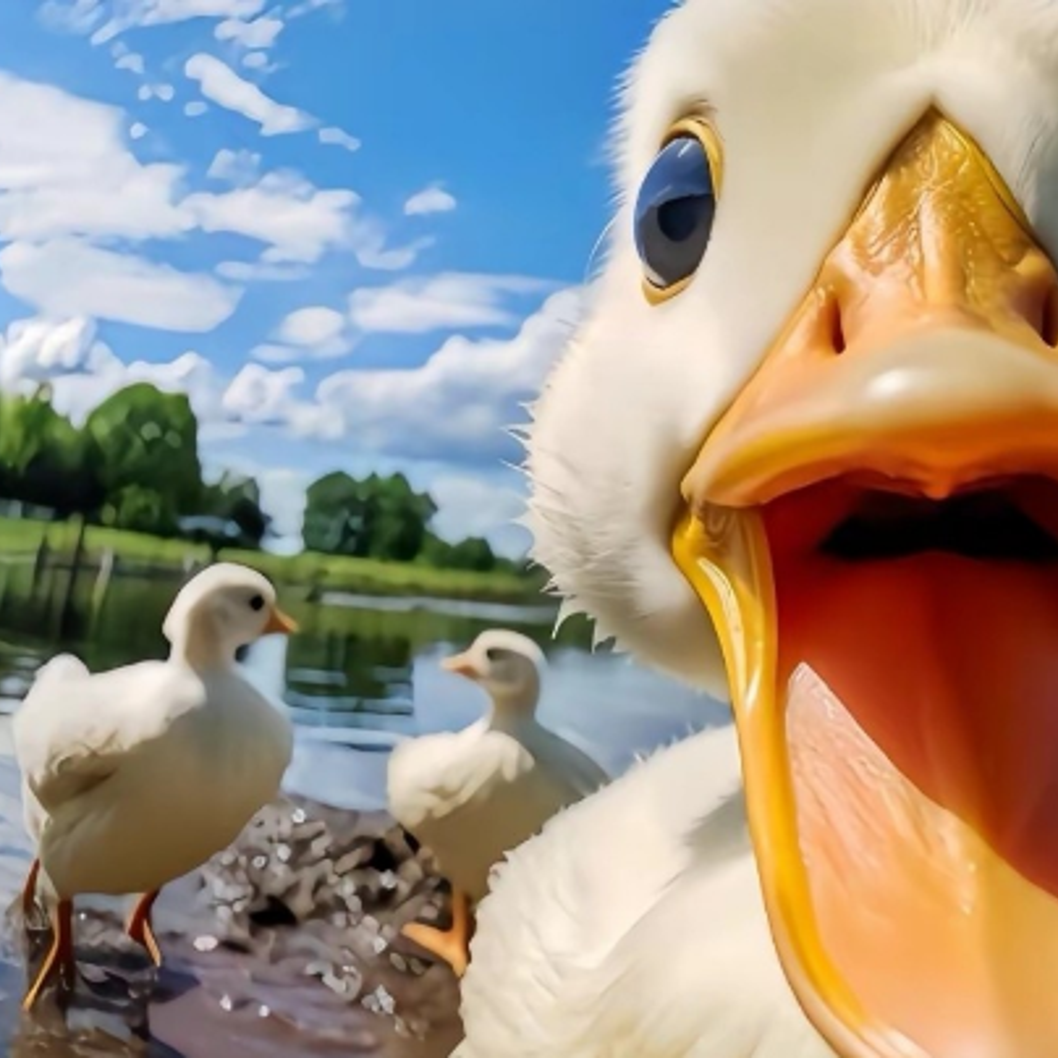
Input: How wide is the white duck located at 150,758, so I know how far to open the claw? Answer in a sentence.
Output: It's about 0.20 m across.
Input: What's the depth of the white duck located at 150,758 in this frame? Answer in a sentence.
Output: I'd estimate 1.37 m.
